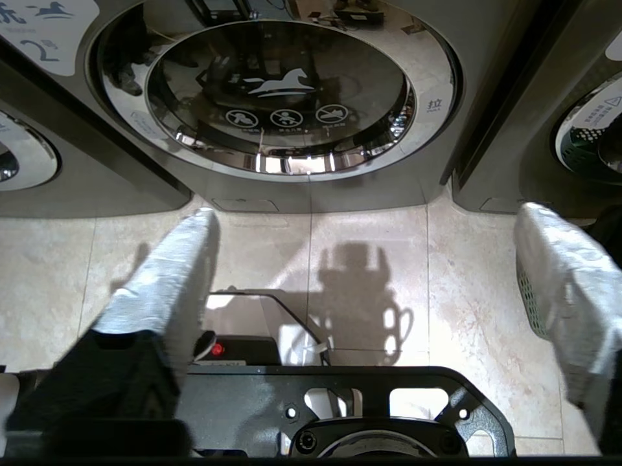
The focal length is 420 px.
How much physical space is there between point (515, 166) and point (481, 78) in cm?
31.6

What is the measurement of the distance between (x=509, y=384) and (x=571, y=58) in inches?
33.19

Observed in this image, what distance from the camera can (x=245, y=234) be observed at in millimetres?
1258

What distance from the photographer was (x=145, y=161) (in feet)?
3.351

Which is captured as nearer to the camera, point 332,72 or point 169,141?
point 332,72

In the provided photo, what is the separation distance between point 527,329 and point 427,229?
374mm

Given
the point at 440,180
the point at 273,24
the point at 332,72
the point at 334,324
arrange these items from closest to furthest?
the point at 273,24 → the point at 332,72 → the point at 440,180 → the point at 334,324

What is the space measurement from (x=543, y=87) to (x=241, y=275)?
2.947ft

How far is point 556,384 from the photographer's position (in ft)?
3.382

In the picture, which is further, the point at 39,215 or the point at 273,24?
the point at 39,215

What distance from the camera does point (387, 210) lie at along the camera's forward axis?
3.985ft

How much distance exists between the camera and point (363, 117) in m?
0.708

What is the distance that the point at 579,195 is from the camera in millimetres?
937

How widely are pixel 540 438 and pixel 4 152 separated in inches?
54.90

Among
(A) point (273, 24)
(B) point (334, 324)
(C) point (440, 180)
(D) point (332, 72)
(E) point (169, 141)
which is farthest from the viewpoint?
(B) point (334, 324)

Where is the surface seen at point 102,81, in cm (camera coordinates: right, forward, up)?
(-29.2, 60.4, 21.3)

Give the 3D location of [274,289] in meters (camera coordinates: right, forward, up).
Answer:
(-0.102, 1.203, -0.160)

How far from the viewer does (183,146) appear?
793 mm

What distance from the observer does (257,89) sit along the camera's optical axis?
0.631m

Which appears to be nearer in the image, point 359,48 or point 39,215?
point 359,48

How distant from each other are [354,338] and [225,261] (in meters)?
0.431

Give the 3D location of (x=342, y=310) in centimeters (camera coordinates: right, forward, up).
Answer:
(8.8, 116.9, -21.6)

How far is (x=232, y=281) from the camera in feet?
4.038
